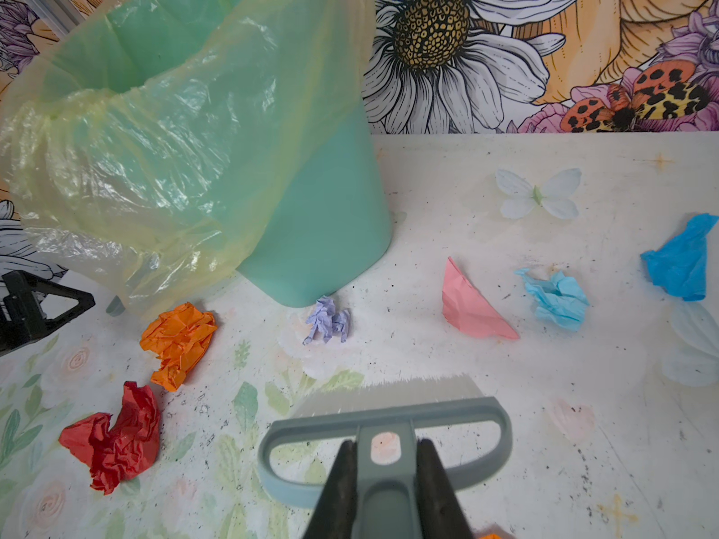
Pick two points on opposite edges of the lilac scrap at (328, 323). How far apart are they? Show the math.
Physical span ~ 4.7 cm
Edge pixels: (325, 342), (332, 299)
Span in the image = sqrt((332 - 325)**2 + (342 - 299)**2) = 44 px
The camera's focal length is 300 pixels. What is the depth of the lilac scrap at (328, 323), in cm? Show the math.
Depth = focal length * physical span / span in the image = 300 * 4.7 / 44 = 32.0 cm
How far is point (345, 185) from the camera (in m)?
0.280
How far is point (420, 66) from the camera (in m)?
0.430
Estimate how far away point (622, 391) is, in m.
0.268
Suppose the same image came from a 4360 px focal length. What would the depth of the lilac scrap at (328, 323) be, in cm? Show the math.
Depth = focal length * physical span / span in the image = 4360 * 4.7 / 44 = 465.7 cm
